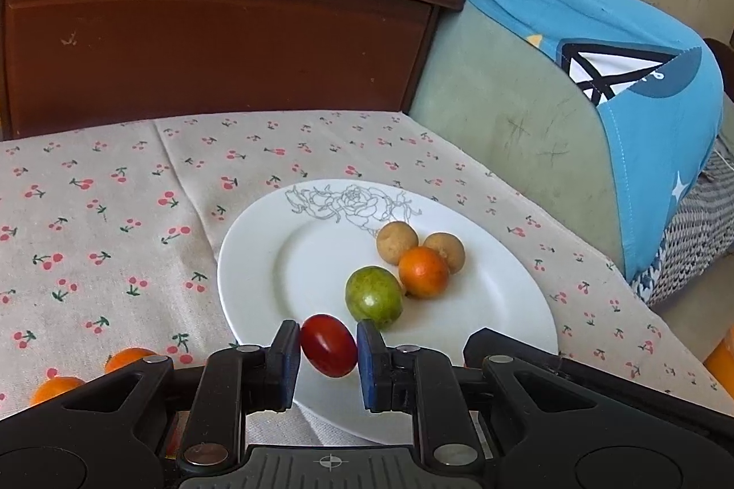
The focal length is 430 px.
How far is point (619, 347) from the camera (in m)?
0.246
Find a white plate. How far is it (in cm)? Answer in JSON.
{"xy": [286, 266], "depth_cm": 23.4}
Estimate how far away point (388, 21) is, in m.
0.405
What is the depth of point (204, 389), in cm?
8.1
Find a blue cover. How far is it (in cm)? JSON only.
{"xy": [616, 61], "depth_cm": 27.3}
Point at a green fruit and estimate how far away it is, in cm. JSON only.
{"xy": [374, 297], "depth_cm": 20.4}
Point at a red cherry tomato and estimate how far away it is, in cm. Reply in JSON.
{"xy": [328, 345], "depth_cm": 13.7}
